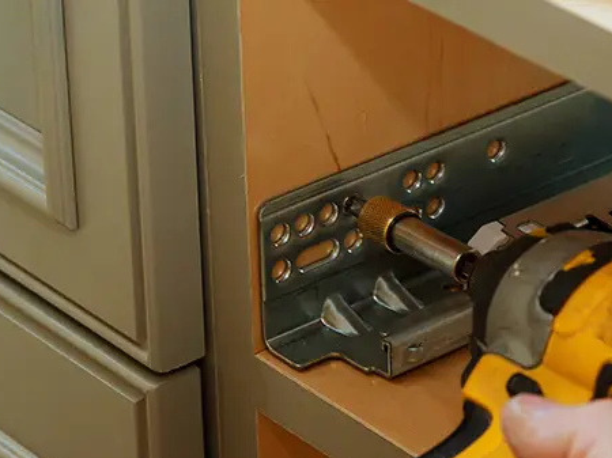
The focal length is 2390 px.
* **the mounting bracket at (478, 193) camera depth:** 0.810 m.
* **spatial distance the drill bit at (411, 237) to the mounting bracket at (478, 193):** 0.062 m.
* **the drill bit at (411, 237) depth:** 0.755 m.
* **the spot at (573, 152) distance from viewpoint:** 0.833 m.
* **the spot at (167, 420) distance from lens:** 0.793 m.
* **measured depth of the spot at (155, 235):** 0.746 m.
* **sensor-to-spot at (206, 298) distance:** 0.780 m.
